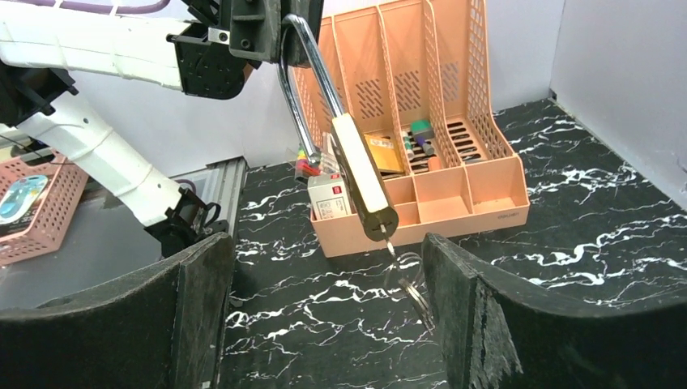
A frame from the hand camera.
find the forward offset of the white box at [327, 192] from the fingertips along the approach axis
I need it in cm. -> 25.7 cm
